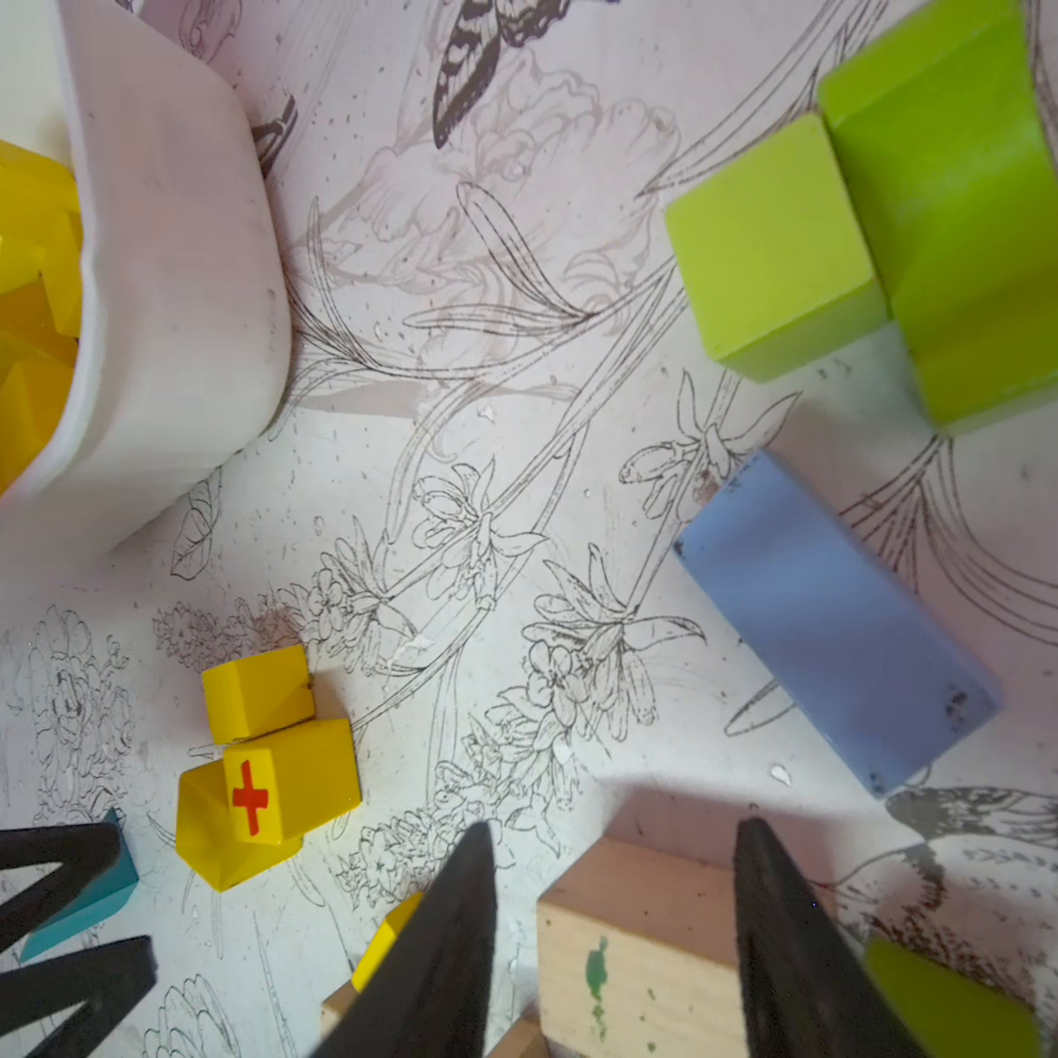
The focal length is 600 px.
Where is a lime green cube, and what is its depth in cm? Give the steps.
Pixel: (771, 251)
Endpoints: (685, 284), (858, 222)
Apparent size = √((858 - 685)² + (284 - 222)²) = 184 px
Physical size ≈ 3.0 cm
Depth = focal length · physical size / apparent size = 600 · 3.0 / 184 = 9.8 cm
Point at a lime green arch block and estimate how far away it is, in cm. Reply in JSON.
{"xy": [1018, 317], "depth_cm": 8.8}
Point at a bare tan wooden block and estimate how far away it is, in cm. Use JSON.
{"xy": [637, 912], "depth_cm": 12.8}
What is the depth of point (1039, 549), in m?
0.110
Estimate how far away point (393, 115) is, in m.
0.191
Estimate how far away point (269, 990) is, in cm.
24.2
